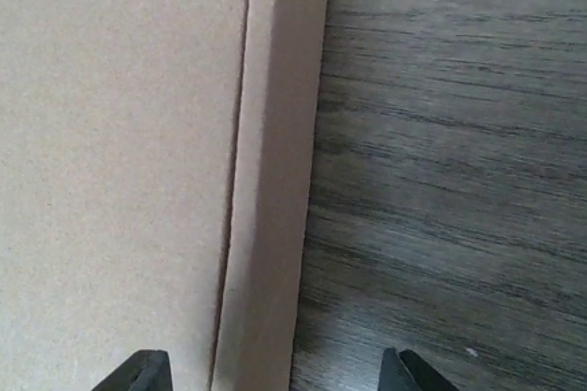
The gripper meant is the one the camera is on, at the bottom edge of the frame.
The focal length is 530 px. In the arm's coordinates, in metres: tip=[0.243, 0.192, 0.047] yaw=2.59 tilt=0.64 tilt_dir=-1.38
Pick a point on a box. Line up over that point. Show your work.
Box: at (75, 148)
Going straight down, the gripper lands at: (340, 336)
Gap right in the picture ≈ -0.052 m
Gap up in the picture ≈ 0.044 m
Picture right, in the arm's axes = (cos(yaw), sin(yaw)) = (cos(2.59), sin(2.59)) = (-0.852, 0.524)
Picture up, in the arm's axes = (-sin(yaw), cos(yaw)) = (-0.524, -0.852)
Move = gap right × picture right + gap up × picture up = -0.052 × (-0.852, 0.524) + 0.044 × (-0.524, -0.852) = (0.021, -0.065) m
Goal = tip + move = (0.243, 0.192) + (0.021, -0.065) = (0.264, 0.127) m
Distance to move = √(0.021² + (-0.065)²) = 0.068 m
Lined up before the move (within 0.02 m)? 0.068 ≥ 0.02, so no
